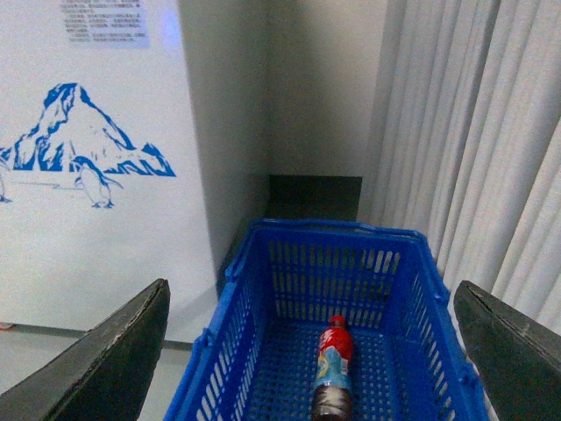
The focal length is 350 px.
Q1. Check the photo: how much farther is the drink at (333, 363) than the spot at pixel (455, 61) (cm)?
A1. approximately 13.6 cm

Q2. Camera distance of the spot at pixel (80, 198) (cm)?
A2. approximately 49.4 cm

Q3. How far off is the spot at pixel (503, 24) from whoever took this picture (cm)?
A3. approximately 37.7 cm

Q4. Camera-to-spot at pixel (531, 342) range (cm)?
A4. approximately 7.3 cm

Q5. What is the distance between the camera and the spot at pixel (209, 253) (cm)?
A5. approximately 52.8 cm

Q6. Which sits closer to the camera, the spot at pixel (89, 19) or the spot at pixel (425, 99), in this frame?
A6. the spot at pixel (89, 19)

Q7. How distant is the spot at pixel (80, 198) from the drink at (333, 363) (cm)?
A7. approximately 48.7 cm

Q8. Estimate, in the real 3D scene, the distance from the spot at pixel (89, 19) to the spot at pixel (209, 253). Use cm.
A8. approximately 32.6 cm

